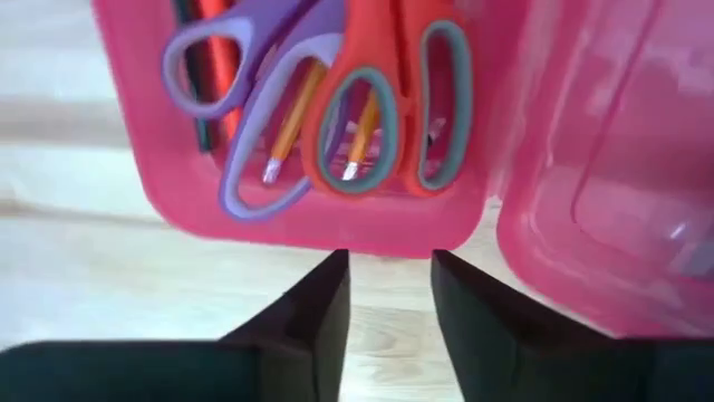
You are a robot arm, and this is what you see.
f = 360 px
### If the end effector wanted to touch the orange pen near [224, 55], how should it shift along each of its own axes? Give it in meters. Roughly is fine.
left by 0.06 meters / up by 0.06 meters / forward by 0.05 meters

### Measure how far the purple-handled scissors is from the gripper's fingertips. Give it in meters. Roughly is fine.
0.10 meters

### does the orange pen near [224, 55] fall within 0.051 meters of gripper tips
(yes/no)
no

